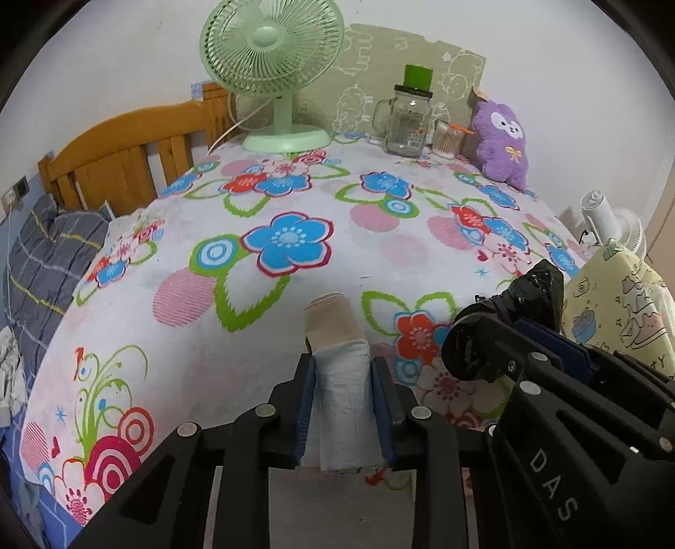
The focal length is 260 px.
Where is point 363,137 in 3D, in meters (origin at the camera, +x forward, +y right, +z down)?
(0.501, 0.052, -0.350)

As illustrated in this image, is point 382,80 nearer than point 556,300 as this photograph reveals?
No

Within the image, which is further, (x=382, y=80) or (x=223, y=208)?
(x=382, y=80)

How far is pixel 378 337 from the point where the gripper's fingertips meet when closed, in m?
0.046

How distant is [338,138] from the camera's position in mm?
478

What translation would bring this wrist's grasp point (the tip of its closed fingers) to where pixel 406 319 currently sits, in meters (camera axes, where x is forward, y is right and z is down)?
(0.049, 0.047, -0.018)

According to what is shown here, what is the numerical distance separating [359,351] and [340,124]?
22.51 inches

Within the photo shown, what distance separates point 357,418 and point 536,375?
0.241ft

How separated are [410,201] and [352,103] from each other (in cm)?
35.8

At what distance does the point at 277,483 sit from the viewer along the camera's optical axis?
10.3cm

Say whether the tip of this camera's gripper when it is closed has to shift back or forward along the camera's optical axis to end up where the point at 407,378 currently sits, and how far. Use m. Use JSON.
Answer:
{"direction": "forward", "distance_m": 0.019}

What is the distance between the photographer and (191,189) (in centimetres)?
29.3

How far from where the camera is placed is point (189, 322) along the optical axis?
160 millimetres

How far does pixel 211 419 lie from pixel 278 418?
0.254 ft

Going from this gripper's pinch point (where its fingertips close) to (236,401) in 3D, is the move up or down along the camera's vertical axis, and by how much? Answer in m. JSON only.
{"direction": "down", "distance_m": 0.025}

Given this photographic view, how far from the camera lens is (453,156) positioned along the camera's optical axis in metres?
0.480

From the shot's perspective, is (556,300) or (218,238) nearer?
(556,300)

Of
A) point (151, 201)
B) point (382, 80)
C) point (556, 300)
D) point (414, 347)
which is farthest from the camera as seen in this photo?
point (151, 201)

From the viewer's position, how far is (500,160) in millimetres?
403

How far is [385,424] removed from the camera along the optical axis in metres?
0.077

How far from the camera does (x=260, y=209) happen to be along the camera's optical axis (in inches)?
10.26

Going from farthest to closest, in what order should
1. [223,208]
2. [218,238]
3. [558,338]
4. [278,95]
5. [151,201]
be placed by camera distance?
[151,201] > [278,95] > [223,208] > [218,238] > [558,338]

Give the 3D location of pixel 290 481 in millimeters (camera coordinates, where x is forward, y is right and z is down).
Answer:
(105, -25, 94)

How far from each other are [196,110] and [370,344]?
63.2 centimetres

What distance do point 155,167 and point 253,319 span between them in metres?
0.711

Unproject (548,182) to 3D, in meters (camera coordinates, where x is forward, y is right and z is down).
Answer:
(0.537, 0.625, -0.338)

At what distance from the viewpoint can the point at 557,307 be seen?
0.376 ft
